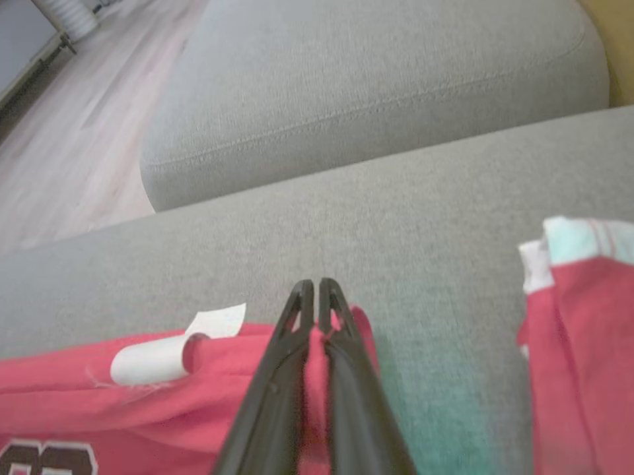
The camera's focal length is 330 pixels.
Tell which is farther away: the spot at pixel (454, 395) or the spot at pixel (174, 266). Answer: The spot at pixel (174, 266)
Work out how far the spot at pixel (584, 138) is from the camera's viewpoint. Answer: Approximately 8.2 inches
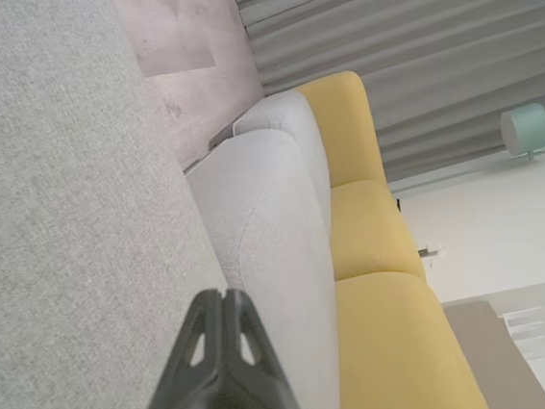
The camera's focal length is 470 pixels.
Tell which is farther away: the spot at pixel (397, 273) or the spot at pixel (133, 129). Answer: The spot at pixel (397, 273)
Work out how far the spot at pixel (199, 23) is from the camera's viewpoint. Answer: Approximately 87.4 inches
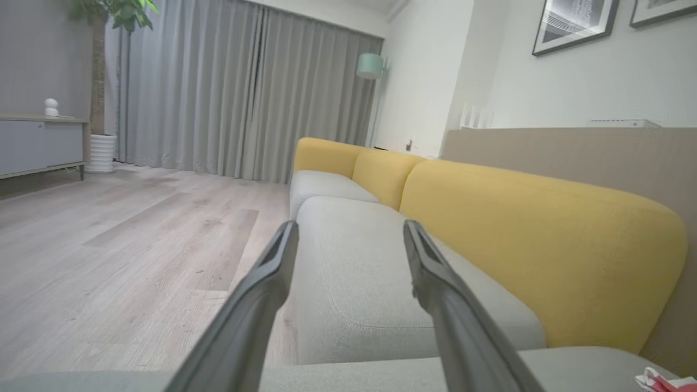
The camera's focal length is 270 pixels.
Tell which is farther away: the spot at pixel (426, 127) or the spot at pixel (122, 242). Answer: The spot at pixel (426, 127)
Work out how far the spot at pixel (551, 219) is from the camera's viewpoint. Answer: Approximately 28.2 inches
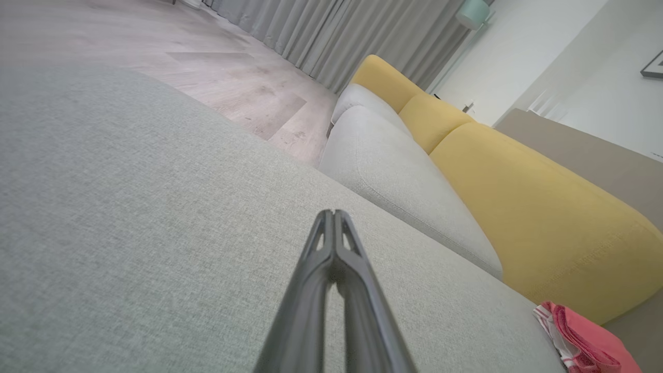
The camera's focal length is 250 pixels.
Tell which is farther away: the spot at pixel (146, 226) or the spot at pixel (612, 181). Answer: The spot at pixel (612, 181)
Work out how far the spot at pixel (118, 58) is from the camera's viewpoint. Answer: Approximately 40.0 inches
